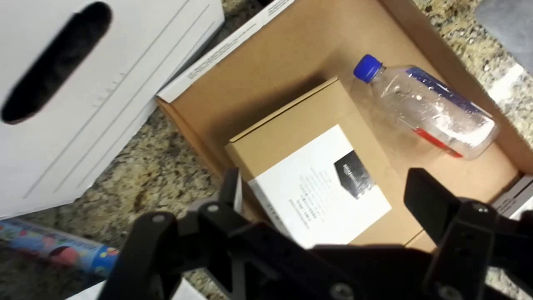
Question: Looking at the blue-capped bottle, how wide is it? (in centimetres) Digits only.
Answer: 6.5

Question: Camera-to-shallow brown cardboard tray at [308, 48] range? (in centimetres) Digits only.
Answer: 41.3

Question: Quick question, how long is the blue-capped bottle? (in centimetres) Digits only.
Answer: 18.7

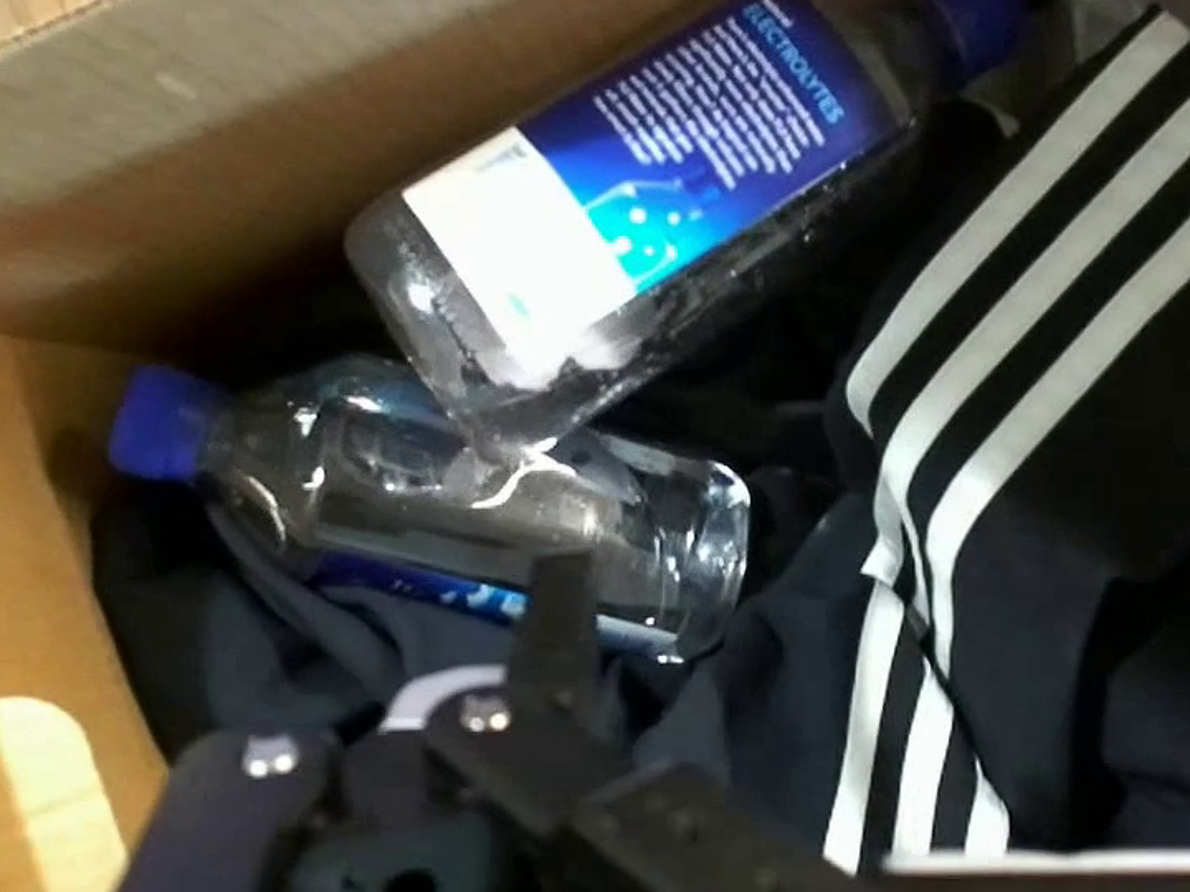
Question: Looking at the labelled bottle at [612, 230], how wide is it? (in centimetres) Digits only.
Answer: 6.3

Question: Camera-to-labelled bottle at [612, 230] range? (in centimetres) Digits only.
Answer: 26.5

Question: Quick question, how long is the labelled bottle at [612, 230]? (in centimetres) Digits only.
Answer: 17.6

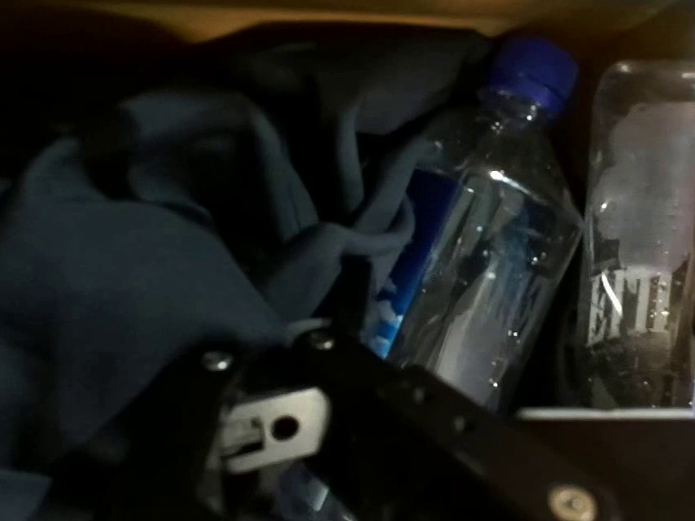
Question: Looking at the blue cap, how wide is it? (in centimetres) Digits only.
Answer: 2.8

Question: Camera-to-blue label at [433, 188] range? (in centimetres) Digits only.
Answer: 17.1

